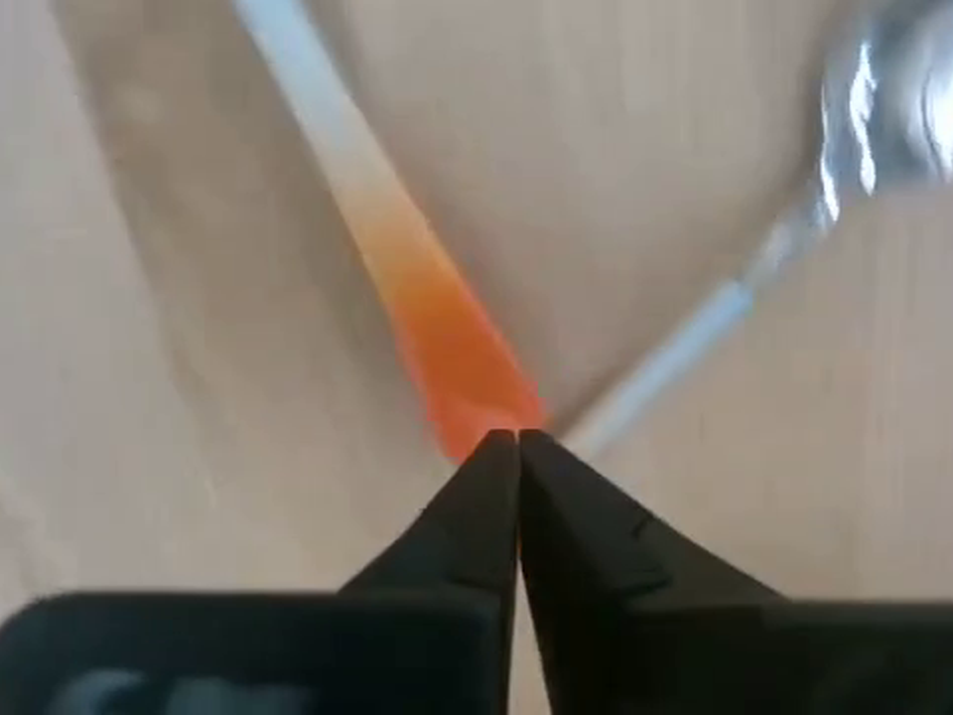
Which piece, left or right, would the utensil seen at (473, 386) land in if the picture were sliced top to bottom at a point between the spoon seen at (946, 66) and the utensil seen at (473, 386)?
left

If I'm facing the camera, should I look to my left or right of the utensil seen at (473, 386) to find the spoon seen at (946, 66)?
left

